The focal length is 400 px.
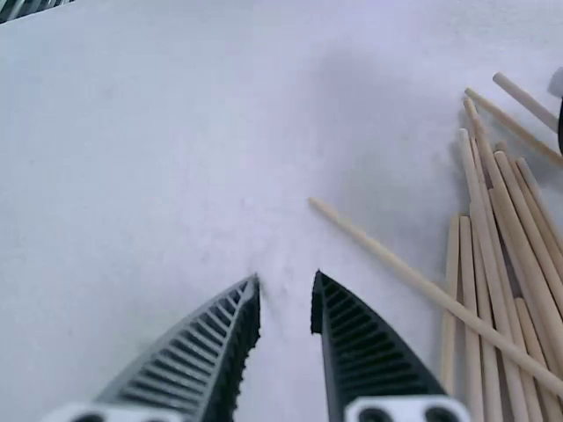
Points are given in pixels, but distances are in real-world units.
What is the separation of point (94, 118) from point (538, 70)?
0.923ft

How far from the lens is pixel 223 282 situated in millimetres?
214

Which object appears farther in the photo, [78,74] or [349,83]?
[78,74]

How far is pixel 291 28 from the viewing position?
0.277 meters

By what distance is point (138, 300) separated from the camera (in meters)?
0.221

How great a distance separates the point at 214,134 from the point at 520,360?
19.9 cm

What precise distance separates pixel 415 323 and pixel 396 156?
0.290ft

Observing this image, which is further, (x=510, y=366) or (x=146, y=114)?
(x=146, y=114)

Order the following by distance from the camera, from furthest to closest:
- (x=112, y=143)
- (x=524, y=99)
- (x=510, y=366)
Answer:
(x=112, y=143) > (x=524, y=99) > (x=510, y=366)

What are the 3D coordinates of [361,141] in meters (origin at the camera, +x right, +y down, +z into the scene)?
(0.050, -0.037, 0.228)

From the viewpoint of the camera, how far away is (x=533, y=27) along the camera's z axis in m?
0.232

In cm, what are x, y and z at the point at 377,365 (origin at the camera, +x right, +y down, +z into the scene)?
(2.5, 3.8, 9.5)

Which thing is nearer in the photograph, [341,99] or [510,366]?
[510,366]

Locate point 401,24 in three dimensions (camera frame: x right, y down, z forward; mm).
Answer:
(82, -116, 255)

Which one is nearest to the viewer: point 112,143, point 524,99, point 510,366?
point 510,366

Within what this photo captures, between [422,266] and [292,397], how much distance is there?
3.44 inches

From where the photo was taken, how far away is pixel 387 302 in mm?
191

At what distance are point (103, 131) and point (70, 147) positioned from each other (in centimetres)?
2.6

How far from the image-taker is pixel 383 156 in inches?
8.72

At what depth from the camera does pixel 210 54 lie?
285 mm

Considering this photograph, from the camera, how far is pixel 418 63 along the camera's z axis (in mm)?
240

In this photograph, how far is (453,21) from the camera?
0.246 metres

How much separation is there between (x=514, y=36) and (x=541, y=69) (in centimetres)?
2.8
